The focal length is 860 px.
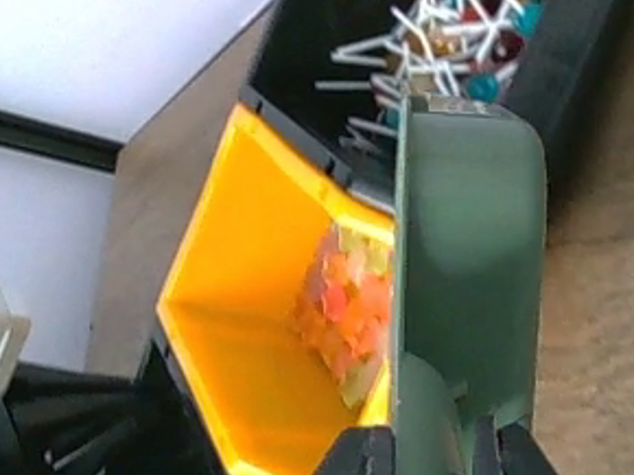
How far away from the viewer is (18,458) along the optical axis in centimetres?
41.1

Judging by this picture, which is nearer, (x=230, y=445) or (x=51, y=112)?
(x=230, y=445)

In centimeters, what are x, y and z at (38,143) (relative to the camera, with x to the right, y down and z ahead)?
(-28.8, -10.0, 92.1)

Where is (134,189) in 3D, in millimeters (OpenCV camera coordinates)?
(-173, -48, 846)

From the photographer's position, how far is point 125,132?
93.5cm

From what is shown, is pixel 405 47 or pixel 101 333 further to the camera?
pixel 101 333

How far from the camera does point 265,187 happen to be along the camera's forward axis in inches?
16.75

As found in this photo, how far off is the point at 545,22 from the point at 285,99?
15.2 cm

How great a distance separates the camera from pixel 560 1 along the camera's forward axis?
291 mm

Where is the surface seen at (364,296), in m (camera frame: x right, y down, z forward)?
(0.023, 0.028, 0.411)

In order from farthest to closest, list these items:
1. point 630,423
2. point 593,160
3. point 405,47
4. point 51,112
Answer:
point 51,112, point 405,47, point 593,160, point 630,423

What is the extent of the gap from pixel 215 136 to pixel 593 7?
437 millimetres

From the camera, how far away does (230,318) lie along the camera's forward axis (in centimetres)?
45.2

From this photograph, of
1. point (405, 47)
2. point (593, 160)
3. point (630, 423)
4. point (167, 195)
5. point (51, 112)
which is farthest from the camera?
point (51, 112)

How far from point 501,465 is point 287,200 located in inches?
13.98

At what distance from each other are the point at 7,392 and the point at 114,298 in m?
0.39

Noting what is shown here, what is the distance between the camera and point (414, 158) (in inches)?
4.88

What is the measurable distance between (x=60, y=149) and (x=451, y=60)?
657 mm

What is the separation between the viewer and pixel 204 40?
0.75m

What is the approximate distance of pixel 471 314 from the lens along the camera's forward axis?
0.12 meters

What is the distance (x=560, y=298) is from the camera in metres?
0.32

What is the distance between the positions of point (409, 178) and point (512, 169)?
0.050ft

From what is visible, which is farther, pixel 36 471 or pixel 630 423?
pixel 36 471
